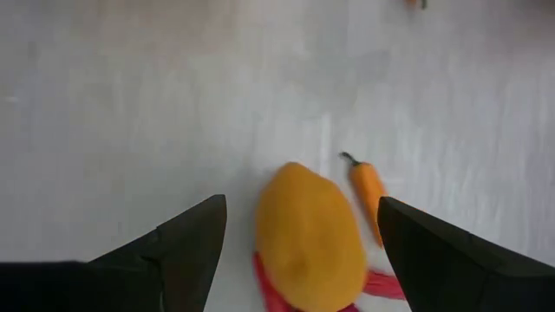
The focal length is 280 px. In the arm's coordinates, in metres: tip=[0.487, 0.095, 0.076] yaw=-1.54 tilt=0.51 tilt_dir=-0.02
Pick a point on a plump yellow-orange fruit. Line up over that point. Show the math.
Plump yellow-orange fruit: at (309, 238)
Going straight down, the gripper lands at: (298, 204)
Offset right in the image ≈ 0.005 m
Offset up in the image ≈ -0.015 m
Image right, in the arm's axes = (cos(yaw), sin(yaw)) = (cos(-1.54), sin(-1.54)) = (0.031, -1.000)
Image up, in the arm's axes = (-sin(yaw), cos(yaw)) = (1.000, 0.031)
Move = offset right × image right + offset up × image up = 0.005 × (0.031, -1.000) + (-0.015) × (1.000, 0.031) = (-0.015, -0.005) m
Target = tip + move = (0.487, 0.095) + (-0.015, -0.005) = (0.472, 0.090) m
Length of the move = √((-0.015)² + (-0.005)²) = 0.016 m
Lined up before moving (within 0.02 m)? 0.016 < 0.02, so yes
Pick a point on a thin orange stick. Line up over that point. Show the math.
Thin orange stick: at (368, 192)
Going straight down, the gripper lands at: (298, 204)
Offset right in the image ≈ 0.048 m
Offset up in the image ≈ 0.007 m
Image right, in the arm's axes = (cos(yaw), sin(yaw)) = (cos(-1.54), sin(-1.54)) = (0.031, -1.000)
Image up, in the arm's axes = (-sin(yaw), cos(yaw)) = (1.000, 0.031)
Move = offset right × image right + offset up × image up = 0.048 × (0.031, -1.000) + 0.007 × (1.000, 0.031) = (0.008, -0.048) m
Target = tip + move = (0.487, 0.095) + (0.008, -0.048) = (0.495, 0.047) m
Length of the move = √(0.008² + (-0.048)²) = 0.049 m
Lined up before moving (within 0.02 m)? 0.049 ≥ 0.02, so no
